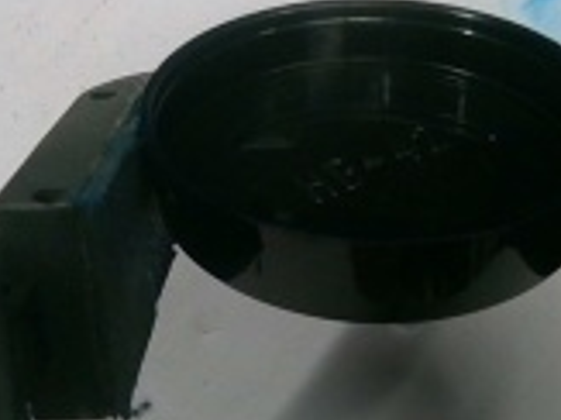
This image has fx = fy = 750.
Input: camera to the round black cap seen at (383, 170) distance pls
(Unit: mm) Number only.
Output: 95
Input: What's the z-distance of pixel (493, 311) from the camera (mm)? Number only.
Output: 130
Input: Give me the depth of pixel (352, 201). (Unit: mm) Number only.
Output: 93
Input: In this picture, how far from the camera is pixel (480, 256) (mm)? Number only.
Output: 69
